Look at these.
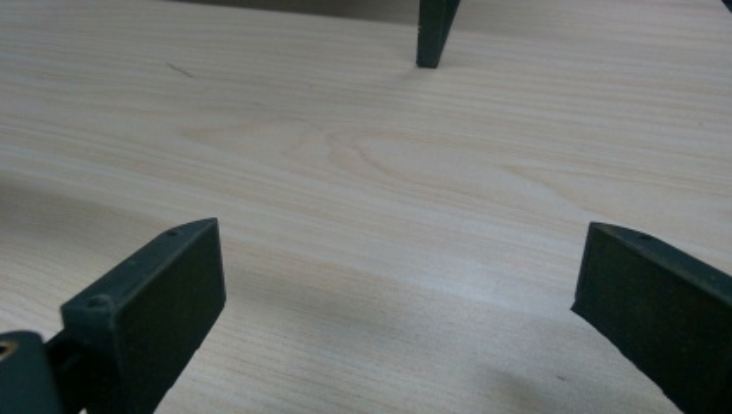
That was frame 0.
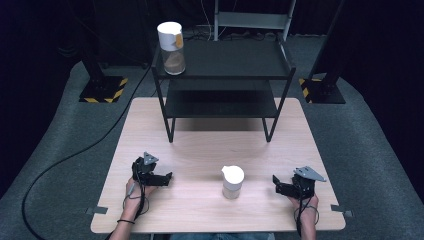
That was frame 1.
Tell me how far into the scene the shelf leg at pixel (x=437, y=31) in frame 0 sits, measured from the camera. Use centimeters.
30.7
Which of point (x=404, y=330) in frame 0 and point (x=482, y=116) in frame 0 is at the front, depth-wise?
point (x=404, y=330) in frame 0
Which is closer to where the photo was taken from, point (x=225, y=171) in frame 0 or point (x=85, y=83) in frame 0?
point (x=225, y=171) in frame 0
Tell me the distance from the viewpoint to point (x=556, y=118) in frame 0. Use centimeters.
27.0
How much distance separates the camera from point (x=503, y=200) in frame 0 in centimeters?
22.0
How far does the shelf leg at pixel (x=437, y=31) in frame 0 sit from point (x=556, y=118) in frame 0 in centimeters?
11.8
